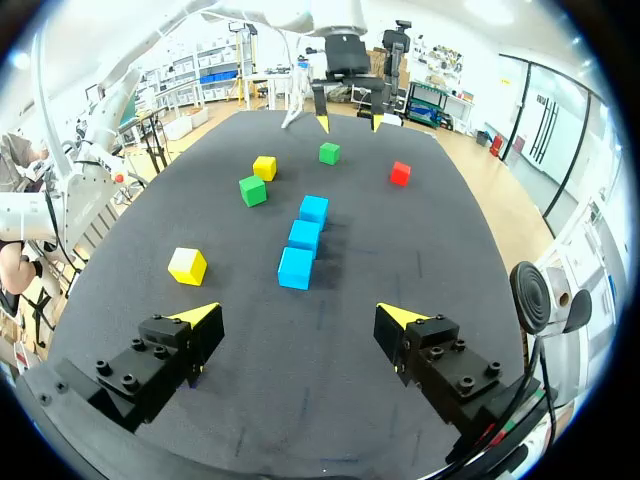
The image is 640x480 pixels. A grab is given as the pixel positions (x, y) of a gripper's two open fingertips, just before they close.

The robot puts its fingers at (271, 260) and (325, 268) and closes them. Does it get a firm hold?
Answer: Yes

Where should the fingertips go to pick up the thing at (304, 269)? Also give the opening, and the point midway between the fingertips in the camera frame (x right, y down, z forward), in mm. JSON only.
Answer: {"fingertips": [[272, 269], [321, 277]], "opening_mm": 52, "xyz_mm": [-10, 43, 218]}

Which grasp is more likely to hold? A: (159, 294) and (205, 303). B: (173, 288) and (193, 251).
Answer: B

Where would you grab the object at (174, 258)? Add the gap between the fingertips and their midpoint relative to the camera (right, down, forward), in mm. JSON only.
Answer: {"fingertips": [[169, 295], [204, 245]], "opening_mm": 76, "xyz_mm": [-137, 43, 213]}

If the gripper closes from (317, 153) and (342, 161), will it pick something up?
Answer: Yes

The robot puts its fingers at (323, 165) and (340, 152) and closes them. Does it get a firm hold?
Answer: Yes

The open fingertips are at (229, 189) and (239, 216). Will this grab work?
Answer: No

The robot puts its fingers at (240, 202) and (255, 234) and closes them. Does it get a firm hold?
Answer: No

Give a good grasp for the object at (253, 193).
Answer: [[236, 201], [269, 188]]

